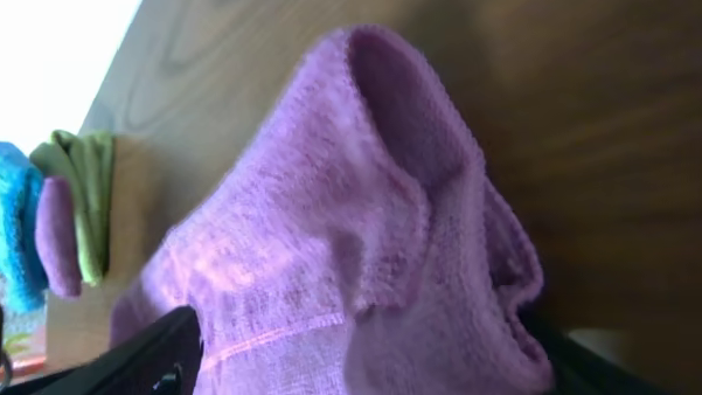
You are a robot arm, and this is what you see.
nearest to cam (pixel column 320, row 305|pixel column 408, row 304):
pixel column 408, row 304
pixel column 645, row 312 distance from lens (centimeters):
7.6
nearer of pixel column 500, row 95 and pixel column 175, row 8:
pixel column 500, row 95
